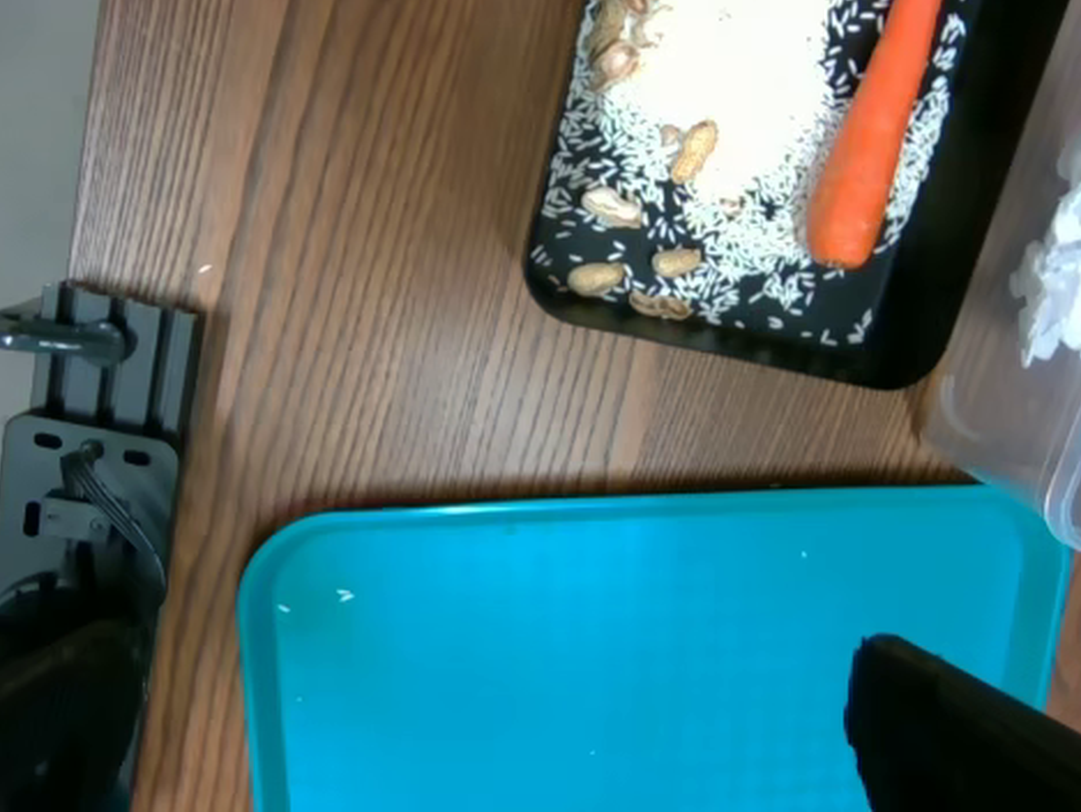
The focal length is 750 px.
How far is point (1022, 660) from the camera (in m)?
0.40
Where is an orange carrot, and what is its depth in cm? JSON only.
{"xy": [849, 201], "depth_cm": 31.0}
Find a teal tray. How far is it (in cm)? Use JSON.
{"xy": [552, 653], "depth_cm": 37.7}
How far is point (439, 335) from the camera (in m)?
0.34
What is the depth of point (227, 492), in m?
0.34
